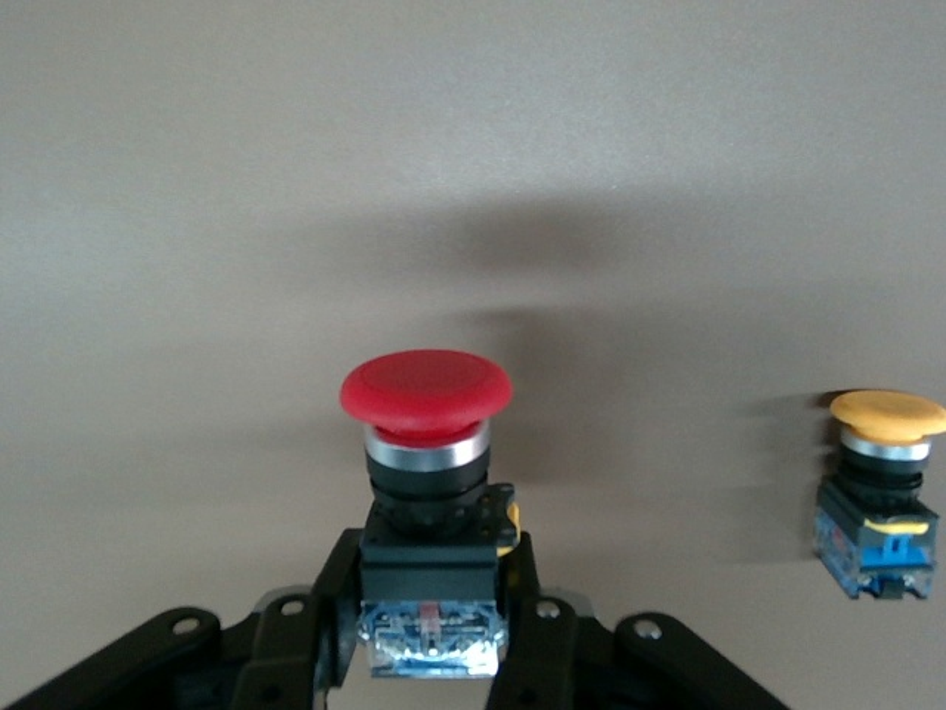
> please estimate depth for the red-capped button seen at [424, 398]
(A) 5.7 centimeters
(B) 18.2 centimeters
(C) 8.4 centimeters
(D) 12.4 centimeters
(D)
> Across, is the red-capped button seen at [424, 398] bigger than 6.8 centimeters?
(A) Yes
(B) No
(B)
> What is the distance between the camera and the orange-yellow-capped button seen at [889, 417]?
(A) 3.3 centimeters
(B) 21.7 centimeters
(C) 6.2 centimeters
(D) 11.6 centimeters
(B)
